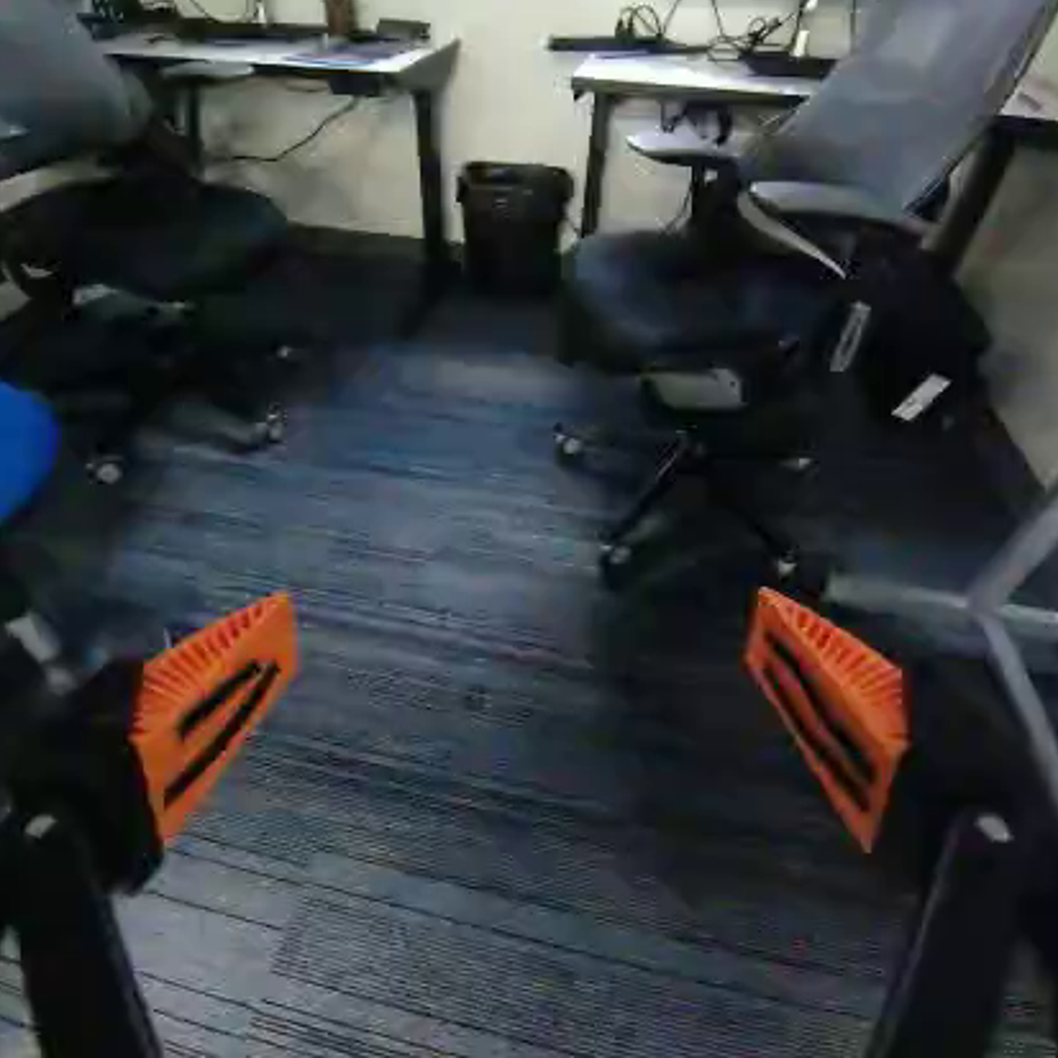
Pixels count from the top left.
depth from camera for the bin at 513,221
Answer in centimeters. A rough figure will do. ~205 cm
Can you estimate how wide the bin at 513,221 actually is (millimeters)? ~337 mm
